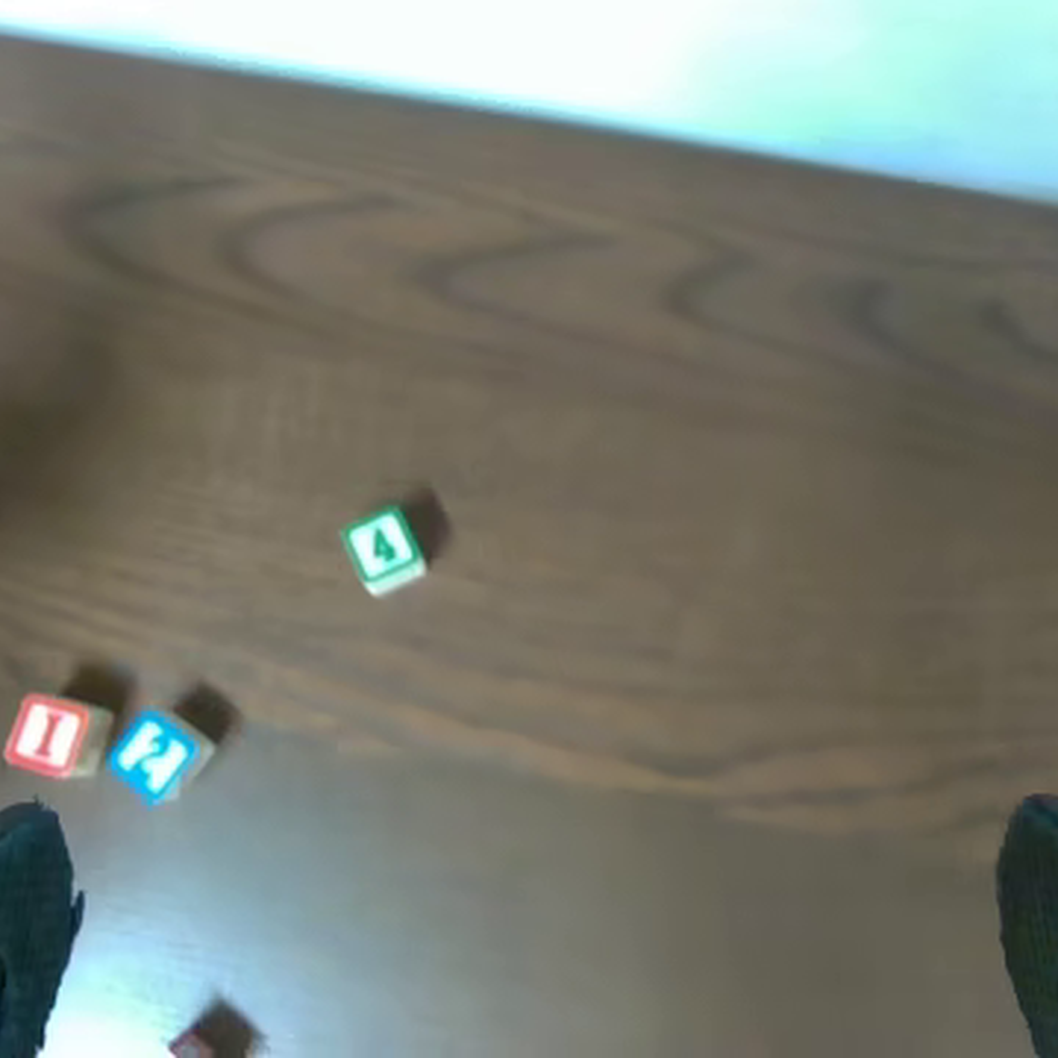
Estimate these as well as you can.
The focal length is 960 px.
Input: Working right-to-left across the frame, which of the block seen at (63, 730) and the green-marked cube seen at (383, 545) gets handled last, the green-marked cube seen at (383, 545) or the block seen at (63, 730)?
(A) the block
(B) the green-marked cube
Output: A
Input: If things can only be pushed leftward in the camera's view, which of the block seen at (63, 730) or the green-marked cube seen at (383, 545) should be pushed to widen the gap between them?
(A) the green-marked cube
(B) the block
Output: B
Input: To crop the block seen at (63, 730) out of the photo while keeping the green-marked cube seen at (383, 545), which edge should you trim from: bottom or top?
(A) top
(B) bottom
Output: B
Input: When a scanner sweeps this picture from top to bottom, does it reach the block seen at (63, 730) later than the green-marked cube seen at (383, 545)?
(A) no
(B) yes
Output: B
